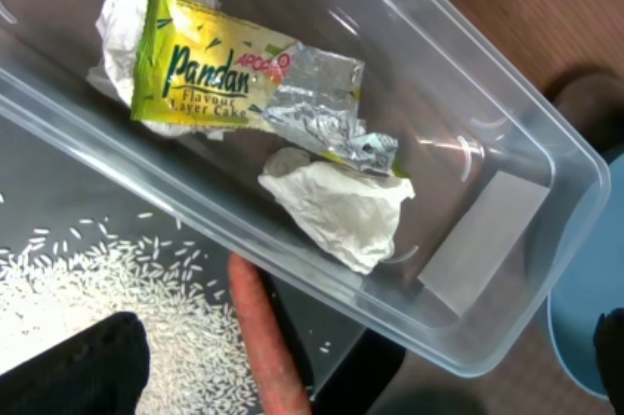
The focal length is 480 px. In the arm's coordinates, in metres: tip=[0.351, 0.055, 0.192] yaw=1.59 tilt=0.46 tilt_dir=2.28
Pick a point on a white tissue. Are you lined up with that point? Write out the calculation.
White tissue: pixel (340, 201)
Going straight down, the gripper lands at: (244, 171)
Offset right in the image ≈ 0.047 m
Offset up in the image ≈ -0.014 m
Image right, in the arm's axes = (cos(yaw), sin(yaw)) = (cos(1.59), sin(1.59)) = (-0.019, 1.000)
Image up, in the arm's axes = (-sin(yaw), cos(yaw)) = (-1.000, -0.019)
Move = offset right * image right + offset up * image up = 0.047 * (-0.019, 1.000) + (-0.014) * (-1.000, -0.019) = (0.013, 0.047) m
Target = tip + move = (0.351, 0.055) + (0.013, 0.047) = (0.364, 0.102) m
Length of the move = sqrt(0.013^2 + 0.047^2) = 0.049 m
Lined up (within 0.02 m)? 0.049 >= 0.02, so no
